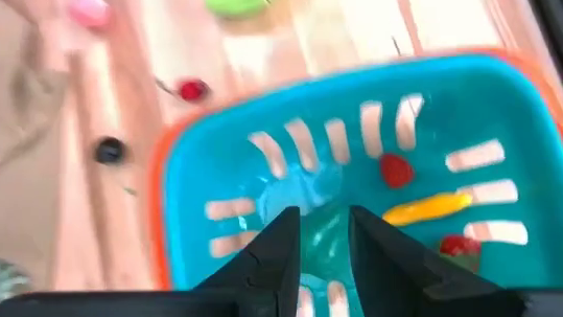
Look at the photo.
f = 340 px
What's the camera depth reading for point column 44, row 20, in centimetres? 34.5
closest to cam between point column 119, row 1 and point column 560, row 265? point column 560, row 265
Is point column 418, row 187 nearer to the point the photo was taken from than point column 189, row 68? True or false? true
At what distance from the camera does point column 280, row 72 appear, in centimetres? 29.4
